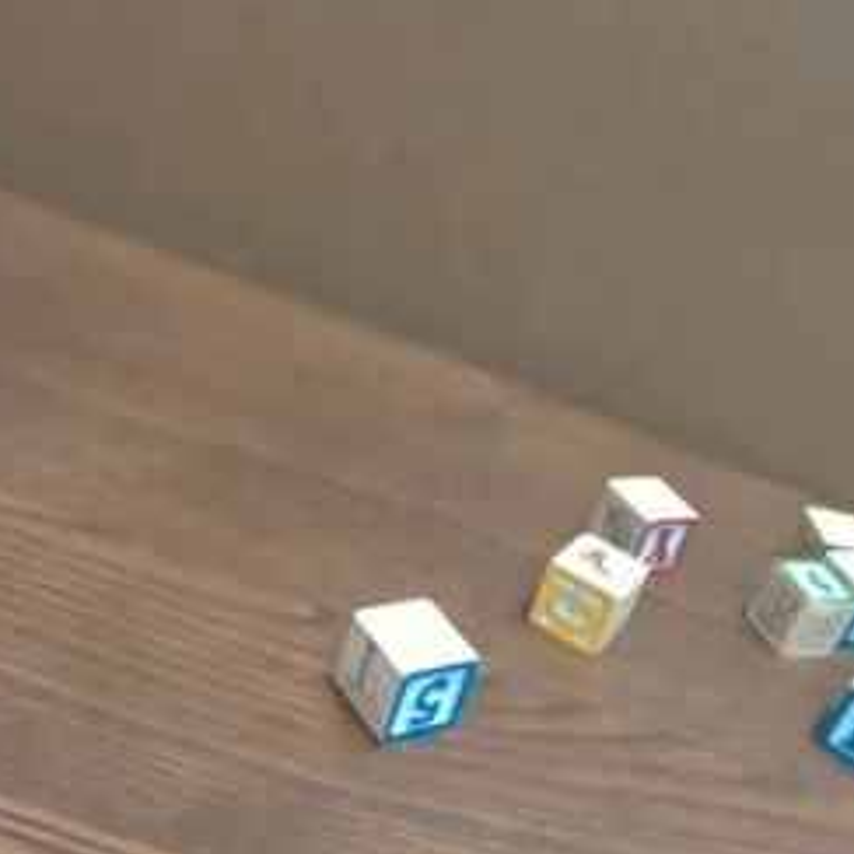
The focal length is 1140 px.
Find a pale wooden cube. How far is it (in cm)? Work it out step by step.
Location: (407, 670)
Edges: (361, 614), (450, 726)
Size in pixels = sqrt((450 - 361)**2 + (726 - 614)**2) = 143 px
Real size ~ 4.6 cm
Depth = focal length * real size / size in pixels = 1140 * 4.6 / 143 = 36.7 cm
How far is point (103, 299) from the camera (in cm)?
53.5
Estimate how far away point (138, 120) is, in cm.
60.0
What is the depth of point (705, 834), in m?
0.370
